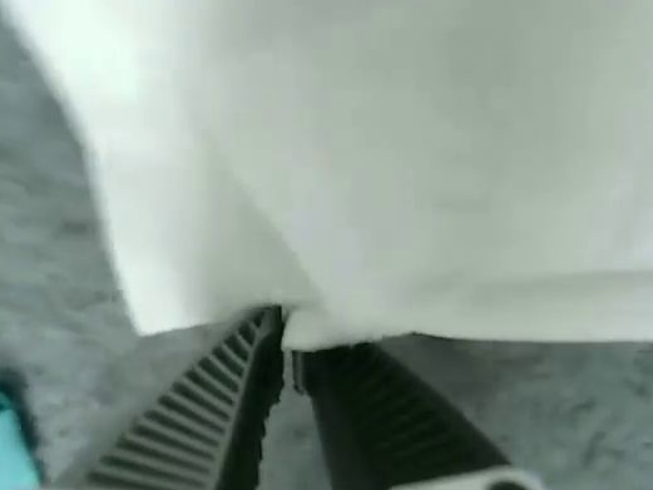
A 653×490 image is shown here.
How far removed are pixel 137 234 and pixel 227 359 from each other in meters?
0.039

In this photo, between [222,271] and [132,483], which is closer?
[132,483]

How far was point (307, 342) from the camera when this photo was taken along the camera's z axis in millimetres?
120

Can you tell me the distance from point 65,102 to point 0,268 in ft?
0.159

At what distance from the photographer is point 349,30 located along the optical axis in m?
0.102

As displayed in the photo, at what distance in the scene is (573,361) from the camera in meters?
0.157

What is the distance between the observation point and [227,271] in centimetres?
13.0

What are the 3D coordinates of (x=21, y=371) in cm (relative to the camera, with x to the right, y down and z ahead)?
(-8.2, 3.4, 15.5)

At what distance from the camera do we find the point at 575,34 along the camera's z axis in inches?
4.06

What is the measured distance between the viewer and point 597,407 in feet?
0.554

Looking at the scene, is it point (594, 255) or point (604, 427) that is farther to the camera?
point (604, 427)

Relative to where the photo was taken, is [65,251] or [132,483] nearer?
[132,483]

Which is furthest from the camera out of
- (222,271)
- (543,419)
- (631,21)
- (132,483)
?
(543,419)

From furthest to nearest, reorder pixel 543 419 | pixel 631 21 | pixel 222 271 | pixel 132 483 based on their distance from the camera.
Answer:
pixel 543 419 > pixel 222 271 > pixel 631 21 > pixel 132 483

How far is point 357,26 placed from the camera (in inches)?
3.98

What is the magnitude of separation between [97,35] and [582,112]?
9.3 cm

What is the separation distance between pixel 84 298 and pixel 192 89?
63mm

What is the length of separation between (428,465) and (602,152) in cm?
7.5

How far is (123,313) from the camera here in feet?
0.468

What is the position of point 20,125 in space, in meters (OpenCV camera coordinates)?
(-0.060, -0.023, 0.111)

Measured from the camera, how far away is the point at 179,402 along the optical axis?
0.095 m

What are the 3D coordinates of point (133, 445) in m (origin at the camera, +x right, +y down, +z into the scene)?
(-0.029, 0.030, 0.086)

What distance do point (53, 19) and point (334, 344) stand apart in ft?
0.264
